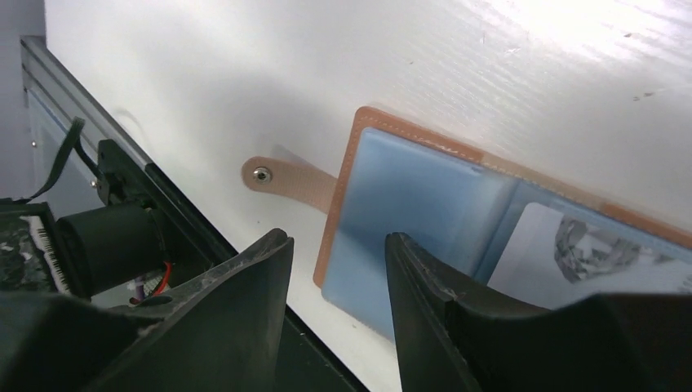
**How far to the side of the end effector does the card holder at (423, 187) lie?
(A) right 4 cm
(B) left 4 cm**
A

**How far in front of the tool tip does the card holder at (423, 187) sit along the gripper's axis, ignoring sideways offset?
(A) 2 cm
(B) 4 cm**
A

